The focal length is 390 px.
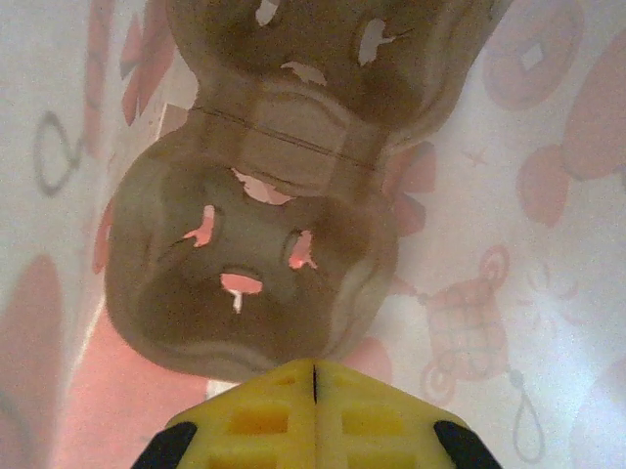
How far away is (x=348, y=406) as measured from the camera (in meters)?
0.07

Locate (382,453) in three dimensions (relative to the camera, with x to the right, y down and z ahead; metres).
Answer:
(0.011, 0.033, 0.057)

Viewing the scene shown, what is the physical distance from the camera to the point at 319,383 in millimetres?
76

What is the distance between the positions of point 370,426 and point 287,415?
0.02 metres

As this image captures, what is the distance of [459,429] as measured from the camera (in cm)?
6.1

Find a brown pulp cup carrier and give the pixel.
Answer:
[255, 274]

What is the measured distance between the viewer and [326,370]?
3.22 inches

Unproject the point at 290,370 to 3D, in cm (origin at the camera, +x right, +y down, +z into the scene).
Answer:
(-0.4, 2.9, 8.3)

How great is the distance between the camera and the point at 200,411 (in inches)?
2.62

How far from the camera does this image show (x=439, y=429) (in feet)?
0.20

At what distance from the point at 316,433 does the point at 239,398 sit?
1.8cm

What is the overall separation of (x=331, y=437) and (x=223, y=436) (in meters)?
0.02

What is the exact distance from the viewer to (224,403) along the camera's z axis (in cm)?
6.9

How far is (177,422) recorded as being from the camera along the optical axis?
0.208 ft

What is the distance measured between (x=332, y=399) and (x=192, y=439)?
0.03 m
